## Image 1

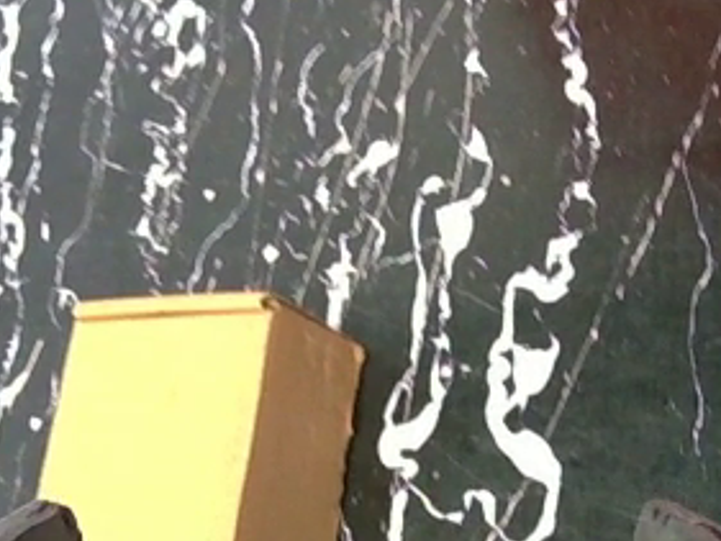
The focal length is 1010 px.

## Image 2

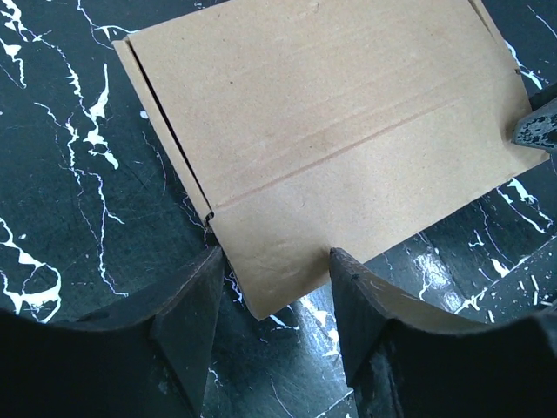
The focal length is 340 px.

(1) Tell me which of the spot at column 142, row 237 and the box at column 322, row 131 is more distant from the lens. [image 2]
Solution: The spot at column 142, row 237
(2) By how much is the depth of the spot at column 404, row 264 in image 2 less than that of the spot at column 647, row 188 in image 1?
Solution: 10.8cm
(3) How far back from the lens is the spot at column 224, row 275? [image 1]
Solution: Approx. 40.2cm
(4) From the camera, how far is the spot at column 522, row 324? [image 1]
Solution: Approx. 32.0cm
